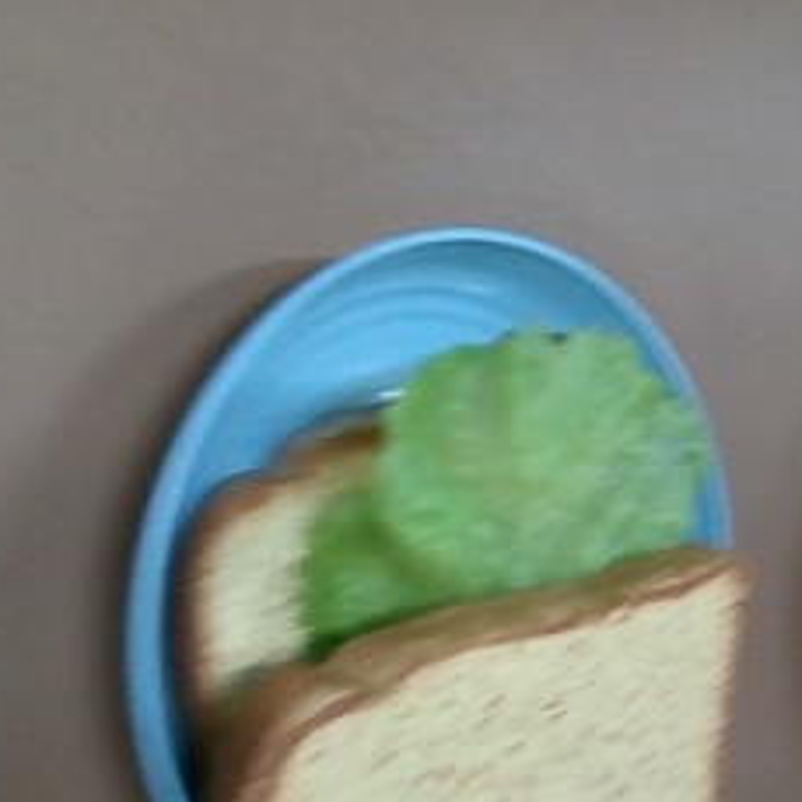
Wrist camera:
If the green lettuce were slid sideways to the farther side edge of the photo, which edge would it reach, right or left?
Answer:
Left
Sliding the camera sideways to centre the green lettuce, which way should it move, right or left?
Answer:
Right
